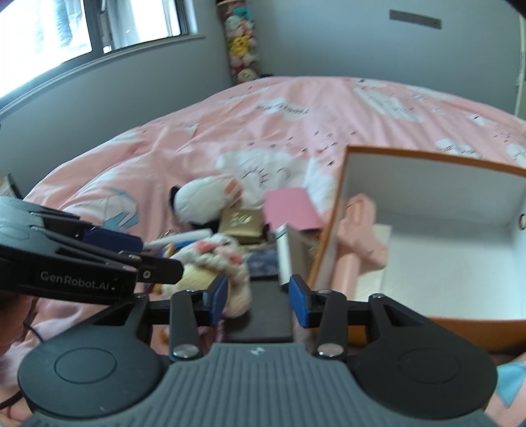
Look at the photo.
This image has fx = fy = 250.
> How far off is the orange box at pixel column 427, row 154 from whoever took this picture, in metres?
0.250
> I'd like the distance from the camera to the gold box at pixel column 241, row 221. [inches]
13.9
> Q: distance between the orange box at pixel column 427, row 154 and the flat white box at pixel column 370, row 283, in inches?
7.0
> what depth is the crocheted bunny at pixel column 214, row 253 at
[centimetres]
21.4
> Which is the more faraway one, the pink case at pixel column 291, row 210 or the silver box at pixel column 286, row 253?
pink case
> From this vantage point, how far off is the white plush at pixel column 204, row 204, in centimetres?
36.3
